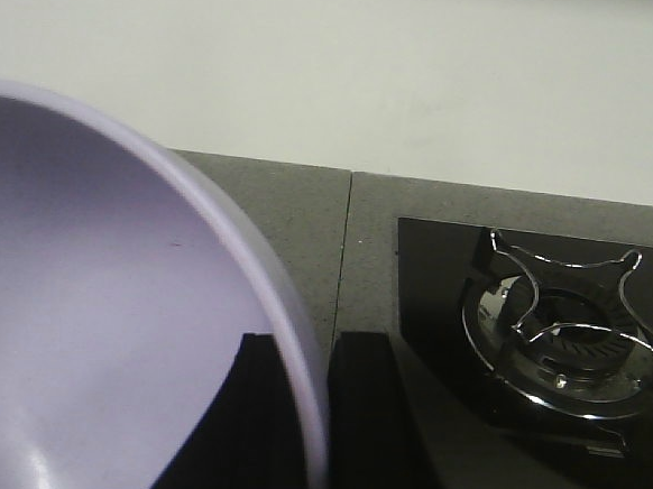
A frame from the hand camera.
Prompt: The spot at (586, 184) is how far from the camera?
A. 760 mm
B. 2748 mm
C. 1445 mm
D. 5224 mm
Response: A

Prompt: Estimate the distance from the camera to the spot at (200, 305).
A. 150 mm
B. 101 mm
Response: A

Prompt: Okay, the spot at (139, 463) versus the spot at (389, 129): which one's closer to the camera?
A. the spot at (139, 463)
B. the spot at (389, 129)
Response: A

